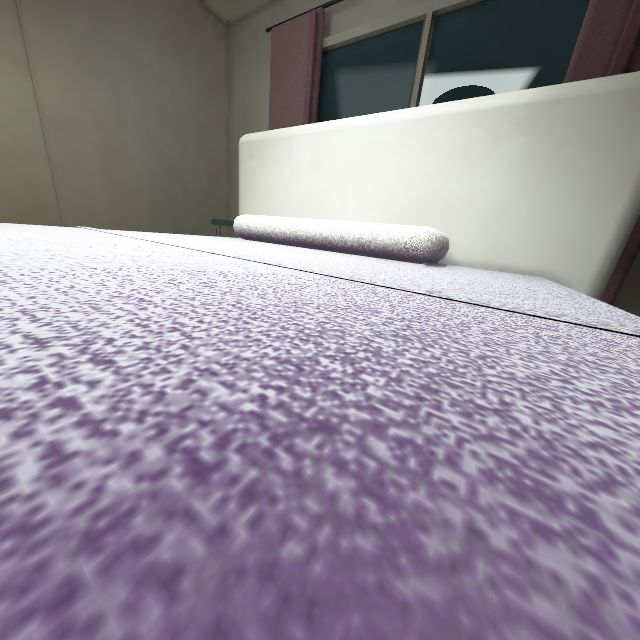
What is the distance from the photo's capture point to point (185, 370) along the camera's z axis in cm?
10.7

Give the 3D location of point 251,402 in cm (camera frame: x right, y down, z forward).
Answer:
(-2.5, 3.0, 9.2)

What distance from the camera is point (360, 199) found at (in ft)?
4.089

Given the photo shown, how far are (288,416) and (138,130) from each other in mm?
3202

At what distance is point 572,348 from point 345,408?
0.201 meters

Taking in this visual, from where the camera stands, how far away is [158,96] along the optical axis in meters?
2.303

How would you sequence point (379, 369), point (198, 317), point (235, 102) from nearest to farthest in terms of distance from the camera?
point (379, 369), point (198, 317), point (235, 102)

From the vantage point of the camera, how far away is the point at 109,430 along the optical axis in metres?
0.073

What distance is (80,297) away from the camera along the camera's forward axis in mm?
183

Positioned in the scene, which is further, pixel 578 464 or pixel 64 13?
pixel 64 13

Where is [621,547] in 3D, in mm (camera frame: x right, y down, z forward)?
(68, 52, 57)

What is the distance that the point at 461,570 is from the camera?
0.050 m

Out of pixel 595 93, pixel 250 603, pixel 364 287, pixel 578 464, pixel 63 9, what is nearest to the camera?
pixel 250 603

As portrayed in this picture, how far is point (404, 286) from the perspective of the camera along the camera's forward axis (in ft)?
1.221

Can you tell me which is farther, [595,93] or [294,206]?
[294,206]

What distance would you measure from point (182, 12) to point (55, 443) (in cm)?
380.5

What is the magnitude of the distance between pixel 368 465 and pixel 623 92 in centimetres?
133.9

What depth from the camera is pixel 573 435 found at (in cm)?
9.2

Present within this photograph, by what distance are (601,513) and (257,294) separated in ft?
0.776

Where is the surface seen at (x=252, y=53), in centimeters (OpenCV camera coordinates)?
(-68.6, -270.7, 254.7)

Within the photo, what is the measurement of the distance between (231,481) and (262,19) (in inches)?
149.28

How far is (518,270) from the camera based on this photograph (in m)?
0.974

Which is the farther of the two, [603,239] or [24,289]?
[603,239]
